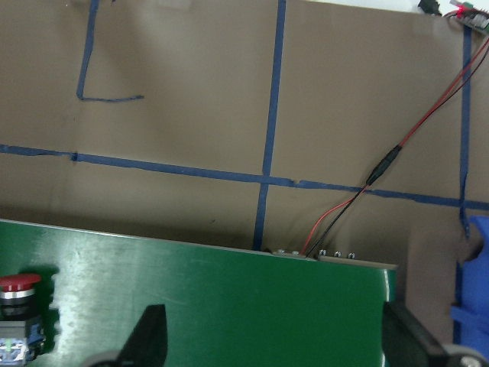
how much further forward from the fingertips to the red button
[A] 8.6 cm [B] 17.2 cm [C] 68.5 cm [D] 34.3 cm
[B]
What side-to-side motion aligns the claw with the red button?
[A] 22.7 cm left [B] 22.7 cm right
[A]
